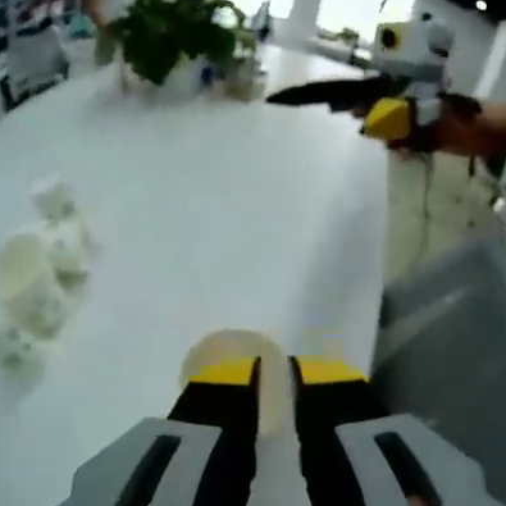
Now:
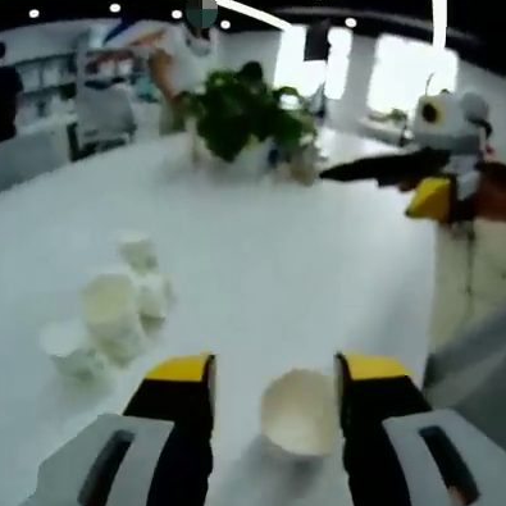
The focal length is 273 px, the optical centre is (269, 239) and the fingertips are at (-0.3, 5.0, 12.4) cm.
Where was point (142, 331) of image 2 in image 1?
[62, 291]
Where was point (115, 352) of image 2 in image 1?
[40, 324]
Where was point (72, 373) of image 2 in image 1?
[0, 362]
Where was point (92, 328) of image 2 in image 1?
[8, 304]
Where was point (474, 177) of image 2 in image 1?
[435, 104]
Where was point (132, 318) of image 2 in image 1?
[45, 282]
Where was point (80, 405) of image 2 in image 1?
[12, 394]
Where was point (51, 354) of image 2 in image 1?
out of view
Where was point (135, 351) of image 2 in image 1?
[58, 317]
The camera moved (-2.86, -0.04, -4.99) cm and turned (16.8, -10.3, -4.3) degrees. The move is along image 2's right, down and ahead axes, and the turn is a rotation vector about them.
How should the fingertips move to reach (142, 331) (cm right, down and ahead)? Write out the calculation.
Same point in image 1: (62, 291)
Lens distortion: too large to triangulate
Depth ≈ 28.2 cm
Right of the camera ≈ -14.8 cm
Down from the camera ≈ 10.7 cm
From the fingertips = (right, down, depth) - fingertips = (-14.8, 10.7, 28.2) - (-0.3, 5.0, 12.4) = (-14.5, 5.7, 15.8) cm
Between the fingers? no
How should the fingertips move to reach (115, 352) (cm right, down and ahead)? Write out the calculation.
Same point in image 1: (40, 324)
Lens distortion: too large to triangulate
Depth ≈ 24.3 cm
Right of the camera ≈ -16.6 cm
Down from the camera ≈ 12.3 cm
From the fingertips = (right, down, depth) - fingertips = (-16.6, 12.3, 24.3) - (-0.3, 5.0, 12.4) = (-16.3, 7.3, 11.9) cm
Between the fingers? no
